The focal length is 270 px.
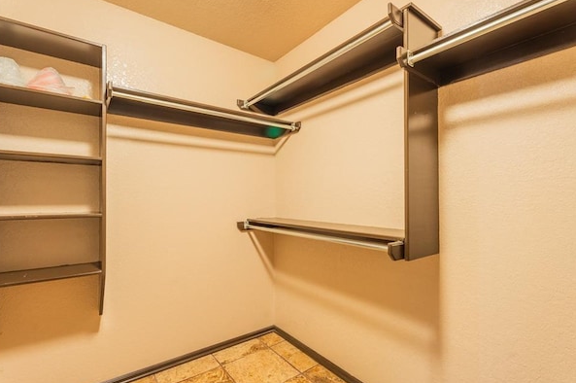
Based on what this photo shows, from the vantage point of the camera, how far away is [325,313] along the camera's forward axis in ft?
5.63

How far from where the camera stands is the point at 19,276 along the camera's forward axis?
119 centimetres

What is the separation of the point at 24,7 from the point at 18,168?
2.63 feet

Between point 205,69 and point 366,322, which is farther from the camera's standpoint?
point 205,69

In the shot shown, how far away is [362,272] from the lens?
1.50 meters

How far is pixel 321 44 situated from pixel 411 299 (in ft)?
5.33

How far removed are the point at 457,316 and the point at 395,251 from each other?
0.44 m

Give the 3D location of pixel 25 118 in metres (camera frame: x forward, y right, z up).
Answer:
(1.33, -1.29, 0.36)

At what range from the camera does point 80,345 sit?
1427 mm

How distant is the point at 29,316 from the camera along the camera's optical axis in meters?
1.32

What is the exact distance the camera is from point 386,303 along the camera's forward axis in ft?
4.55

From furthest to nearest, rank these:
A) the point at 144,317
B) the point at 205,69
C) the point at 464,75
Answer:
the point at 205,69 → the point at 144,317 → the point at 464,75

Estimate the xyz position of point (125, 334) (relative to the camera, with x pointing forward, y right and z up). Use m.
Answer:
(1.55, -0.94, -0.83)

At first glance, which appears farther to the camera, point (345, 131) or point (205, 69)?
point (205, 69)

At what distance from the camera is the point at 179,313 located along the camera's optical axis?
1.73 m

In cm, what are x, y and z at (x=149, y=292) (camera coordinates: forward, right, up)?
(163, -84, -61)

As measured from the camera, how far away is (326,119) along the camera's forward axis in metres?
1.73

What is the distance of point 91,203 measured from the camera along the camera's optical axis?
1466 mm

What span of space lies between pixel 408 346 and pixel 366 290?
312 millimetres

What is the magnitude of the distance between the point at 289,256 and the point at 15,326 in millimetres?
1523

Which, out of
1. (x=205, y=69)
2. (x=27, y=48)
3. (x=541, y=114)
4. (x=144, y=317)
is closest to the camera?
(x=541, y=114)

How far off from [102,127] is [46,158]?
30cm

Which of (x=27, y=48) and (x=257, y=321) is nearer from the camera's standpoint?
(x=27, y=48)
